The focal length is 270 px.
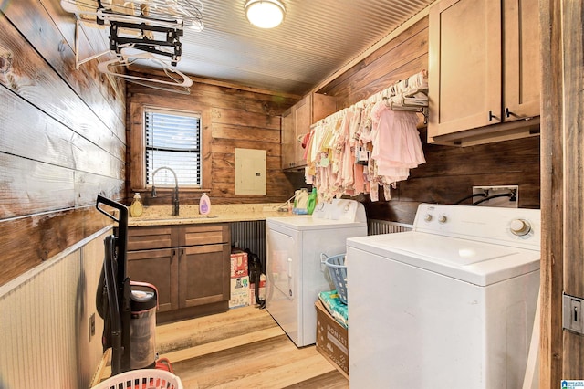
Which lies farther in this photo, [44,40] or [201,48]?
[201,48]

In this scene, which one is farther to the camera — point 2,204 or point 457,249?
point 457,249

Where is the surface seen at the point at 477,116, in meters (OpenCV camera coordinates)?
(0.86, -0.36, 1.23)

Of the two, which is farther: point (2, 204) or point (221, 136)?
point (221, 136)

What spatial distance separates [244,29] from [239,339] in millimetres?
2480

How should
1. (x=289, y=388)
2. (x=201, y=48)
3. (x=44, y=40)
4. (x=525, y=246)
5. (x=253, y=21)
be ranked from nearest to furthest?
(x=44, y=40) < (x=525, y=246) < (x=289, y=388) < (x=253, y=21) < (x=201, y=48)

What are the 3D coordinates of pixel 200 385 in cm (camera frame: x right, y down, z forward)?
(-56, 116, 162)

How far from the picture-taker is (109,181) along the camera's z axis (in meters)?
2.00

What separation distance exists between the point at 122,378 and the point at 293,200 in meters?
2.62

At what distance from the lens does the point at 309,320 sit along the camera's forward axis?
6.66 feet

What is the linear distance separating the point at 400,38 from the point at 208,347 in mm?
2803

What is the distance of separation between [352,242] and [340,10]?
1.66 meters

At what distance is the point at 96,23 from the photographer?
1.19 metres

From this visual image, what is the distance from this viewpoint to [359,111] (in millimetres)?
1864

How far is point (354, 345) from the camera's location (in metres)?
1.40

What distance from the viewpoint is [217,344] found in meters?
2.06

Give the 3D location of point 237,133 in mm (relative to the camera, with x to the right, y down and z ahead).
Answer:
(-676, -755, 3311)

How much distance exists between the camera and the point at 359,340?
1.37m

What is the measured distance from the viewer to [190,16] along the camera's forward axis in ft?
4.07

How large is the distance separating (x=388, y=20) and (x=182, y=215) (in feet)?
8.84

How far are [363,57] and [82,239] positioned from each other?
2.51m

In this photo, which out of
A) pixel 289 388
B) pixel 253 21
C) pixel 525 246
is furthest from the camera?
pixel 253 21

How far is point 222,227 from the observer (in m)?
2.57
